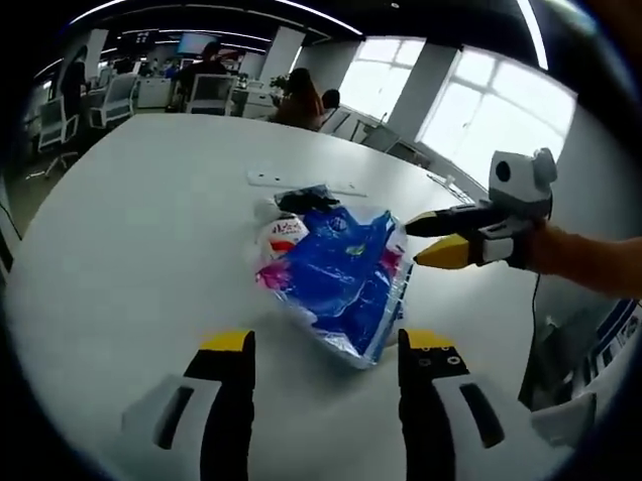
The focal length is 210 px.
depth to the point at (x=489, y=165) (m):
1.742
the point at (x=379, y=110) distance to camera (m):
3.038
camera range to the blue tissue pack @ (x=335, y=275) (m):
0.157
the point at (x=373, y=377) distance from lens (m):
0.172
farther from viewpoint the point at (x=368, y=120) vs the point at (x=395, y=403):
point at (x=368, y=120)
closer one (the point at (x=161, y=156), the point at (x=331, y=326)):
point at (x=331, y=326)
distance from the point at (x=489, y=165) to the point at (x=368, y=120) (m):
2.126
